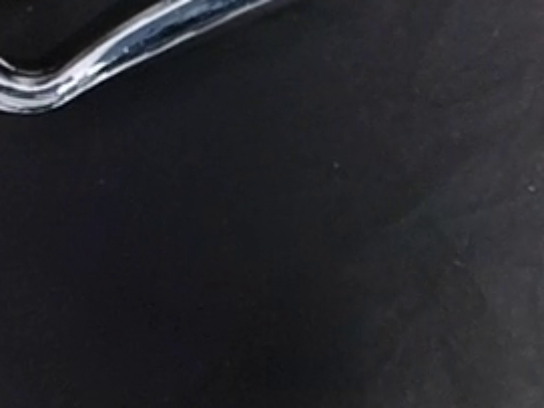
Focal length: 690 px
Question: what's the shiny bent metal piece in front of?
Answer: a plain dark surface

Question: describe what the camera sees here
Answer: A bent, shiny metal bar or rim pokes in at the top left over a mostly empty dark surface with a few specks.

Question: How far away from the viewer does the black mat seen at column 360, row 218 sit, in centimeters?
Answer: 13.0 centimetres

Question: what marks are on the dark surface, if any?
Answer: small pale specks and faint smudges

